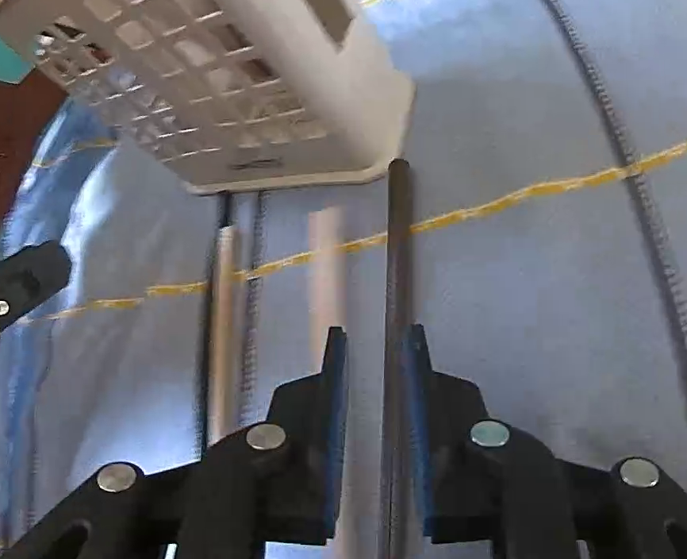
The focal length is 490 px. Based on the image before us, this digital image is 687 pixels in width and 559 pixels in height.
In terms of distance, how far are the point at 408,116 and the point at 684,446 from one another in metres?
0.174

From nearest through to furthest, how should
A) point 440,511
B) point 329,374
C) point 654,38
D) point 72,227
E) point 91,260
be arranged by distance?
point 440,511
point 329,374
point 654,38
point 91,260
point 72,227

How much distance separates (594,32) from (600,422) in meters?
0.164

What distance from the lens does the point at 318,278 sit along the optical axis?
0.202 metres

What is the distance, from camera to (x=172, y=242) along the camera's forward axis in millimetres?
256

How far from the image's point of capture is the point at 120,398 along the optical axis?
0.754 feet

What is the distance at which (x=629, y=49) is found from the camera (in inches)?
6.45

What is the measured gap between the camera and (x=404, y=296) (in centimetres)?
17.6

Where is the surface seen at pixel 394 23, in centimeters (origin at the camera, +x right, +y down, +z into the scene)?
(2.7, -13.9, 24.0)

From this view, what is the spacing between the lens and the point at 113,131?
344mm

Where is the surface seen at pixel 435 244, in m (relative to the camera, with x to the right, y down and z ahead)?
(0.034, -0.013, 0.180)

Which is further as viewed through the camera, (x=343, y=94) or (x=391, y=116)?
(x=391, y=116)

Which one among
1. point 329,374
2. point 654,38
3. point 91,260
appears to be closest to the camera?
point 329,374

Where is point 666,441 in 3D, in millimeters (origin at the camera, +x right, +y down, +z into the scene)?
(90, 49, 112)

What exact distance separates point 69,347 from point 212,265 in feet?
0.389

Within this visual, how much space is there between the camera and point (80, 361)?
0.834 ft

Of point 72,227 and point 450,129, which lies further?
point 72,227

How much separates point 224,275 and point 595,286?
159mm

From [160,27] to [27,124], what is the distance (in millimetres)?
205

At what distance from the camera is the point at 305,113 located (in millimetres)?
177

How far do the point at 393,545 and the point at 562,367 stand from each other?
0.259ft

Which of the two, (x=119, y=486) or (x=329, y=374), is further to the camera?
(x=329, y=374)

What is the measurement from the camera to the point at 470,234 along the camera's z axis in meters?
0.174
